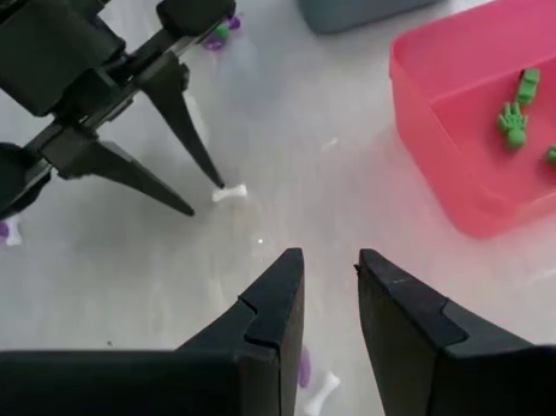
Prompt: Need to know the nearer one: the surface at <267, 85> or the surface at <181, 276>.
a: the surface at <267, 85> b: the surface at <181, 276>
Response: b

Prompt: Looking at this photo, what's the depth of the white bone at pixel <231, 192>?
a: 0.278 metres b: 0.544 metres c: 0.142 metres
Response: a

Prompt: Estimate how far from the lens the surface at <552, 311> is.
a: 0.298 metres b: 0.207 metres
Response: b

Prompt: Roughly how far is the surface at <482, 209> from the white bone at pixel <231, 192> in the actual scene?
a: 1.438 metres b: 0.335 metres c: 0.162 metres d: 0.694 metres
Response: c

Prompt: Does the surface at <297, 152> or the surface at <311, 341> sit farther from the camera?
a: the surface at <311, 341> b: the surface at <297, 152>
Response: b

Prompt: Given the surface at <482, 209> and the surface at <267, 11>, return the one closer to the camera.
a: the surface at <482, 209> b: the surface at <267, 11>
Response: a

